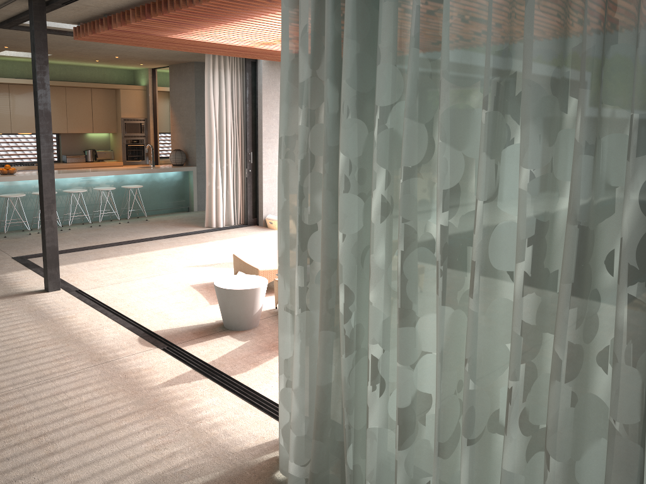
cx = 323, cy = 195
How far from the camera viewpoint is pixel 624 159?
163 centimetres

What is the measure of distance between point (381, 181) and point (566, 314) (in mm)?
819

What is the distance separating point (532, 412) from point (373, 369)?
663 millimetres

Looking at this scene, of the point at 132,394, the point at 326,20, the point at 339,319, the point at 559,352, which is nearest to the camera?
the point at 559,352

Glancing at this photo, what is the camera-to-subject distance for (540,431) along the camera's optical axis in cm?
187

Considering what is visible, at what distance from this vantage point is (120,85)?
12.0 metres

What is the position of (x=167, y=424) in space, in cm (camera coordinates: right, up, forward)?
(-91, -135, 327)

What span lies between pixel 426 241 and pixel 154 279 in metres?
4.90

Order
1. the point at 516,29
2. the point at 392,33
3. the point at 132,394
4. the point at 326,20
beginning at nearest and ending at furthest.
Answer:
the point at 516,29
the point at 392,33
the point at 326,20
the point at 132,394

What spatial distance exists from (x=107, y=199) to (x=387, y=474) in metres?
8.88

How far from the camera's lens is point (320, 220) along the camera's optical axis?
2599 millimetres

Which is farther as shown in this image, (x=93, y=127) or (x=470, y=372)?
(x=93, y=127)

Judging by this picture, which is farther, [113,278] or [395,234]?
[113,278]

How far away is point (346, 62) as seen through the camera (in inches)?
87.0

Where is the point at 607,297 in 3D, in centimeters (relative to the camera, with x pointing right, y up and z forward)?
(87, -31, 171)

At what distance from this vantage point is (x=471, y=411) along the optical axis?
193 centimetres

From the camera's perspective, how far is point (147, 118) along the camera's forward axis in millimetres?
12436

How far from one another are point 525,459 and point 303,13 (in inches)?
76.0

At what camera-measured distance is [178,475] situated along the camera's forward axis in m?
2.80

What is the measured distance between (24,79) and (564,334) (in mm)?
11381

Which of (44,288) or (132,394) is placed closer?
(132,394)

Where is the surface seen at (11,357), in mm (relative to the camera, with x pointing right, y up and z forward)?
(-2335, -1219, 4181)

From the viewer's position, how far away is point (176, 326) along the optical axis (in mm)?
4914
